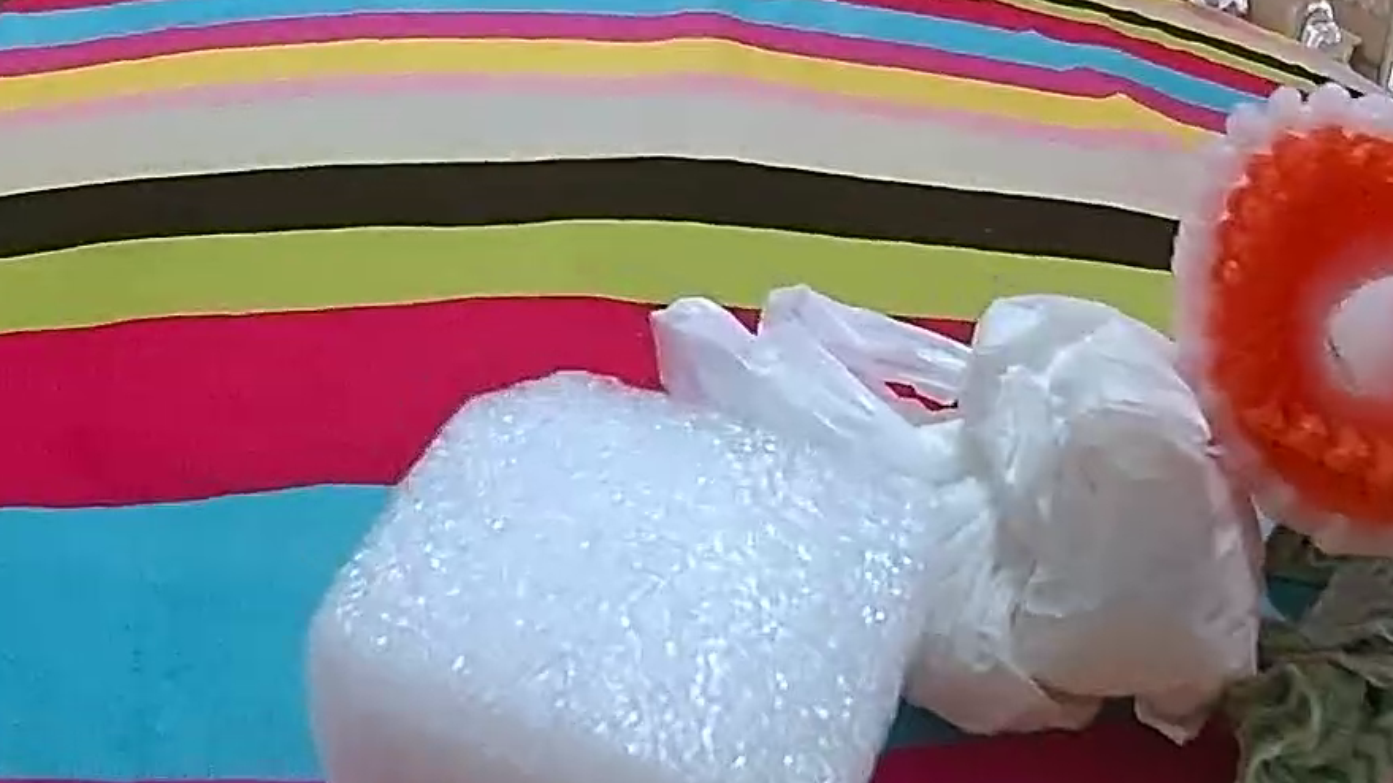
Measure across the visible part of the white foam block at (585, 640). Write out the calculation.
True span ≈ 6.4 cm
Opposite edges: (360, 548), (875, 758)
Span in the image = √((875 - 360)² + (758 - 548)²) = 556 px
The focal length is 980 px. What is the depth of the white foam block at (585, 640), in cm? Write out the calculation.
Distance from the camera = focal length · true span / span in the image = 980 · 6.4 / 556 = 11.3 cm
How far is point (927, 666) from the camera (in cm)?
14.4
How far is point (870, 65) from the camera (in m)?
0.400
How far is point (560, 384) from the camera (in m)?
0.139
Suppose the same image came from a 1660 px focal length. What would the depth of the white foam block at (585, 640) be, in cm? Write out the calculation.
Distance from the camera = focal length · true span / span in the image = 1660 · 6.4 / 556 = 19.1 cm
